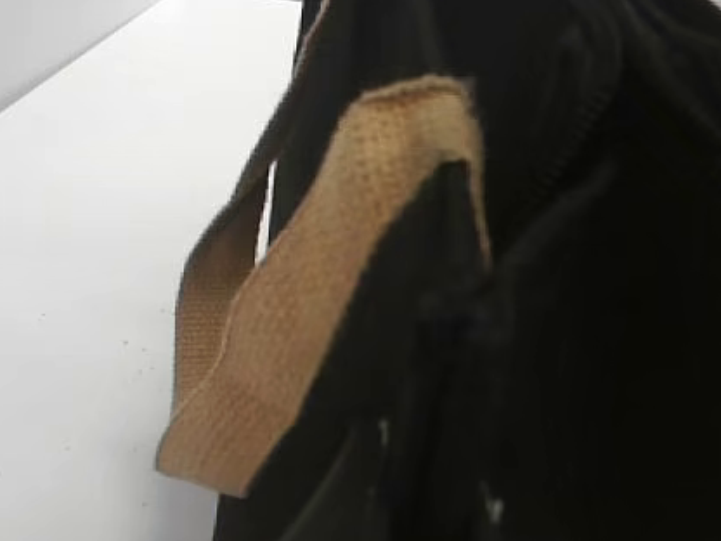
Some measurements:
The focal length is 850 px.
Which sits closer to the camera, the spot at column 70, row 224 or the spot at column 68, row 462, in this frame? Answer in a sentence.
For the spot at column 70, row 224 versus the spot at column 68, row 462, closer to the camera is the spot at column 68, row 462.
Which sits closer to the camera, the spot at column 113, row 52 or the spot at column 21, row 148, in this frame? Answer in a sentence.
For the spot at column 113, row 52 versus the spot at column 21, row 148, closer to the camera is the spot at column 21, row 148.
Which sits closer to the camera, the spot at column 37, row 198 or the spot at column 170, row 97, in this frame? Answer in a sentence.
For the spot at column 37, row 198 versus the spot at column 170, row 97, closer to the camera is the spot at column 37, row 198.
